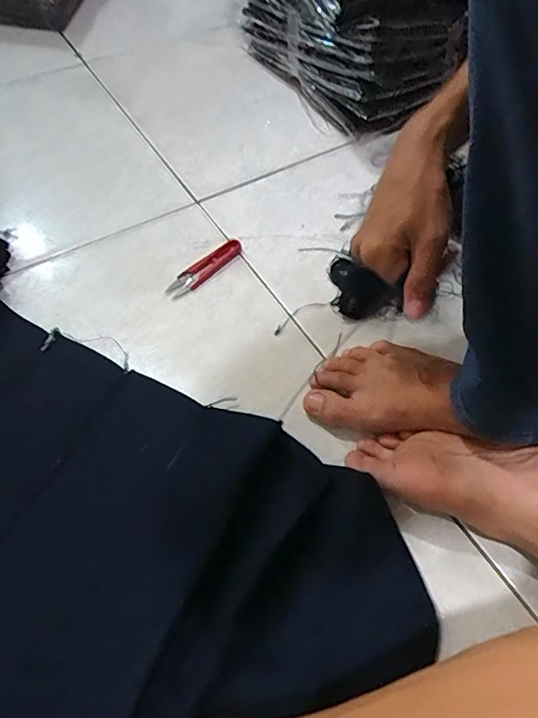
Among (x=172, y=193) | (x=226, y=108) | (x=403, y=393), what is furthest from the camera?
(x=226, y=108)

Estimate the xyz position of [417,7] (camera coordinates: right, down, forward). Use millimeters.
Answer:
(170, -405, 559)

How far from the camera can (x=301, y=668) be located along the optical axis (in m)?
0.340

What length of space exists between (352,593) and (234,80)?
2.397ft

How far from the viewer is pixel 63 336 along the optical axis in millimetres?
505

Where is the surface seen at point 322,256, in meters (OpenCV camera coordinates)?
(0.061, -0.116, 0.558)

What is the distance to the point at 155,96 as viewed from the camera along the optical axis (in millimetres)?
745

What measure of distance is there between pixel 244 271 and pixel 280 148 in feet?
0.767

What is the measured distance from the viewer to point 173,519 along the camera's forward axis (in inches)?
15.29

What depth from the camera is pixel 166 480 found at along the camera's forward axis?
0.419 meters

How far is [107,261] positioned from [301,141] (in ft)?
1.051

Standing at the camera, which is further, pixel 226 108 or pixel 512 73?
pixel 226 108

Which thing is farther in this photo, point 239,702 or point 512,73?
point 239,702

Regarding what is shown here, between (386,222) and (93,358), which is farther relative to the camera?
(93,358)

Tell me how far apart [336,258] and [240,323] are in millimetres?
133

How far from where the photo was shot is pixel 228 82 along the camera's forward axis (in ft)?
2.503

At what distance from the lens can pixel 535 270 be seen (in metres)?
0.277

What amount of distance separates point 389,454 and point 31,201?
0.508 metres

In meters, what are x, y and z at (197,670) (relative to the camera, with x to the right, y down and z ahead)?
(-0.047, 0.205, 0.331)

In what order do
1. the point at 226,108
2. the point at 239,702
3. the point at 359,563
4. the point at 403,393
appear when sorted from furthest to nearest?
the point at 226,108 > the point at 403,393 > the point at 359,563 > the point at 239,702

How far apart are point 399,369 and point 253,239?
24.4 centimetres

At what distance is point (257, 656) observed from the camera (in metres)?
0.340

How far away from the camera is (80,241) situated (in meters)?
0.575
